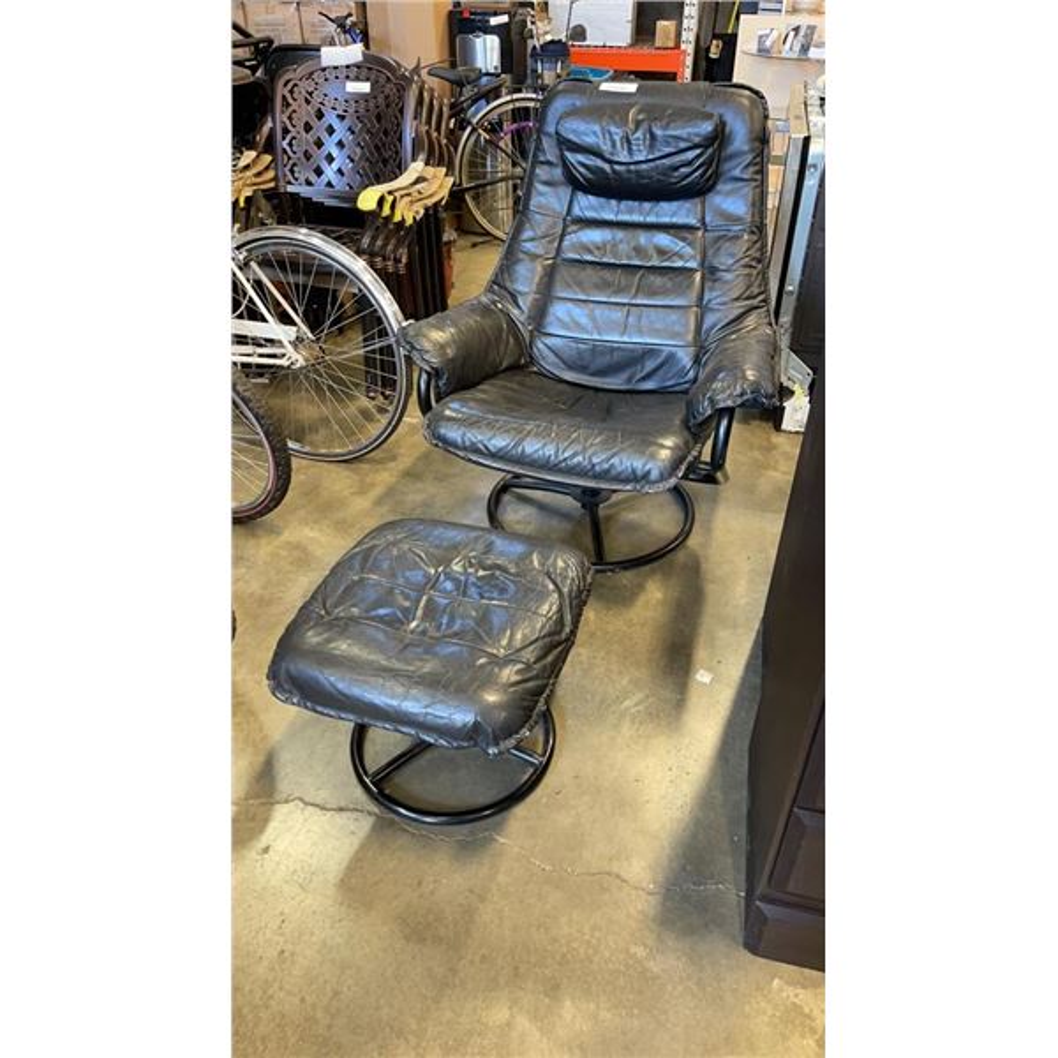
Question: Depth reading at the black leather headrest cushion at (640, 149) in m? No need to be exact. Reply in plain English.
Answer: The depth is 2.5 meters.

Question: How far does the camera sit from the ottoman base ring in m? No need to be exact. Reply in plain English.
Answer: The ottoman base ring sits about 1.9 meters away.

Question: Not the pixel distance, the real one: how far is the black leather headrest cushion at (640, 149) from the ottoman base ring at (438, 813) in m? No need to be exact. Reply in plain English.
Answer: I get 1.5 meters.

